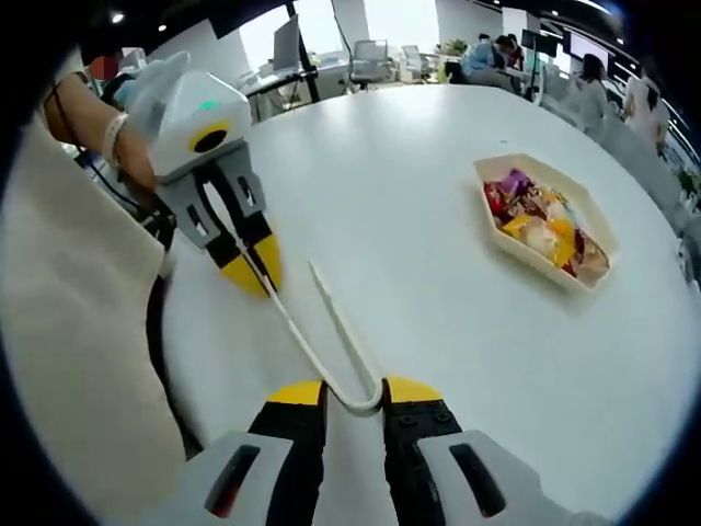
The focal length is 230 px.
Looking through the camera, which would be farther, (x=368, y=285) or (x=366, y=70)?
(x=366, y=70)

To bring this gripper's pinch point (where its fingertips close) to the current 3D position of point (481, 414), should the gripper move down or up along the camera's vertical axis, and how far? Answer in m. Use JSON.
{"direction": "down", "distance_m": 0.045}

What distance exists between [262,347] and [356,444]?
4.18 inches

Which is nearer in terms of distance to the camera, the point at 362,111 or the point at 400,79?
the point at 362,111

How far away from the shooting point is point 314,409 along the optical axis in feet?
0.25

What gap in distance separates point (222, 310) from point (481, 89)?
1033 millimetres

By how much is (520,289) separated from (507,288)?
0.047 feet

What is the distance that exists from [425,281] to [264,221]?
5.57 inches

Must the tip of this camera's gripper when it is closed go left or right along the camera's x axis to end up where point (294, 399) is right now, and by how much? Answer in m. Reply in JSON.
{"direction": "left", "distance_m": 0.036}

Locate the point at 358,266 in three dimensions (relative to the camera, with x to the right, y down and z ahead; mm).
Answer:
(3, -3, 205)

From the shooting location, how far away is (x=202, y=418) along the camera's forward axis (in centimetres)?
14.0

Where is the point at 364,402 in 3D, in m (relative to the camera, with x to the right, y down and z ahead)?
(0.006, 0.091, 0.140)

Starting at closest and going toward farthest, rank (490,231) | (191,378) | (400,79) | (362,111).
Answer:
(191,378) → (490,231) → (362,111) → (400,79)

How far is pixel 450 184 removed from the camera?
25.4 centimetres

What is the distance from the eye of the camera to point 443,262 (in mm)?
195

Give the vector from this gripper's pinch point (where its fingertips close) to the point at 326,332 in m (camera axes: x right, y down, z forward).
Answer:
(-0.033, -0.007, 0.047)

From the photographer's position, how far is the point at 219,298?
0.21 metres

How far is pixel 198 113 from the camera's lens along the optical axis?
0.259ft

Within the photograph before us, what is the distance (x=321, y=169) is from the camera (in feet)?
1.01

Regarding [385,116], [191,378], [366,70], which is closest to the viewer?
[191,378]

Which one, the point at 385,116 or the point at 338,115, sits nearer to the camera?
the point at 385,116

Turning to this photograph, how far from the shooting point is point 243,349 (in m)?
0.17

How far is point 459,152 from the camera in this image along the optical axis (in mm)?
297

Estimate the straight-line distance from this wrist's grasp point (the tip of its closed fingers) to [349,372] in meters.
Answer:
0.04

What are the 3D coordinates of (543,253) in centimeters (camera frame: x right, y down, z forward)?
(16.2, -1.4, 15.0)

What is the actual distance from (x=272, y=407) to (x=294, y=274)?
148mm

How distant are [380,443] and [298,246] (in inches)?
7.54
